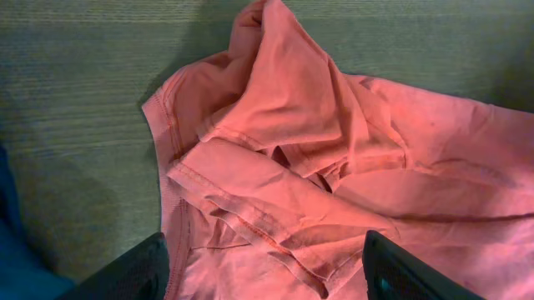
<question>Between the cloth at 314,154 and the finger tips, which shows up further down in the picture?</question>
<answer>the finger tips</answer>
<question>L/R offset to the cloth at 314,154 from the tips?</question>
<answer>right: 4.1 centimeters</answer>
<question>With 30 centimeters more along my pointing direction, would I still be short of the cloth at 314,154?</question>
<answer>no</answer>
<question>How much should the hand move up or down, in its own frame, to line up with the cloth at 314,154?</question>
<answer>down: 3.5 centimeters</answer>
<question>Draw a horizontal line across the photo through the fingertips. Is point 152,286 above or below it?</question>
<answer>below</answer>
